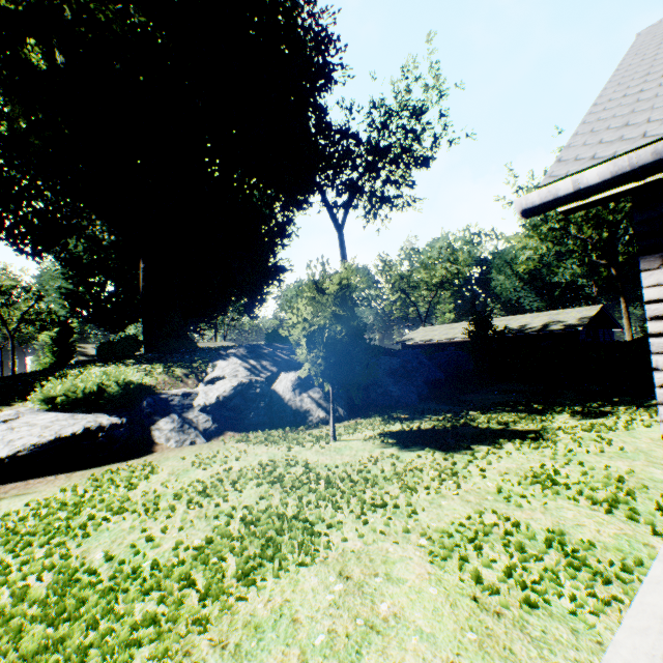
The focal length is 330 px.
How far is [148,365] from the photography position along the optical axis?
13.8m

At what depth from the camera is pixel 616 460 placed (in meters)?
6.01

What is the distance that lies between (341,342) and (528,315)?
3468 cm

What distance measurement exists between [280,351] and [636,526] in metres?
11.8

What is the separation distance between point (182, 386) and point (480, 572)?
11210 millimetres

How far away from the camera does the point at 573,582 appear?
122 inches

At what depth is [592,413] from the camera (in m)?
10.7

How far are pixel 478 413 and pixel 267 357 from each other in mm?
8095

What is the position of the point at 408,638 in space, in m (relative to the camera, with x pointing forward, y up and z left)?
(2.60, -2.41, -0.60)

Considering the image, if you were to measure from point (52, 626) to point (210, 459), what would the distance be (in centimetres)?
496

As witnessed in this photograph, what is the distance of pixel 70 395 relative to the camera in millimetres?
9336

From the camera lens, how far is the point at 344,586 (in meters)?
3.25

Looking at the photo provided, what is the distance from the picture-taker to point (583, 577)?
315 centimetres

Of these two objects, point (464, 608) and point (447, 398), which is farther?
point (447, 398)

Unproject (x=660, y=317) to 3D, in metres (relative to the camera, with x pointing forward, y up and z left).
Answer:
(2.28, 0.10, -2.26)

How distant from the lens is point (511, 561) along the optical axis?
338 cm

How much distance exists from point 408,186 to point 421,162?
1780 mm

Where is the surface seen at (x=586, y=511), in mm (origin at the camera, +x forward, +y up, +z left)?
(4238, -2298, -3265)

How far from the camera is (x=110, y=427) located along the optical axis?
8633 millimetres

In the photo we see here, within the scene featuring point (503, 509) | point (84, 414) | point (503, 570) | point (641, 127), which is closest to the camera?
point (641, 127)

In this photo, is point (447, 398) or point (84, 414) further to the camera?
point (447, 398)

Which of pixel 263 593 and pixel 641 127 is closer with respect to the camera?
pixel 641 127

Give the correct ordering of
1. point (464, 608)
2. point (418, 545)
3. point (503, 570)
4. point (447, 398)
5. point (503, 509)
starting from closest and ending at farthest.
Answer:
point (464, 608) → point (503, 570) → point (418, 545) → point (503, 509) → point (447, 398)
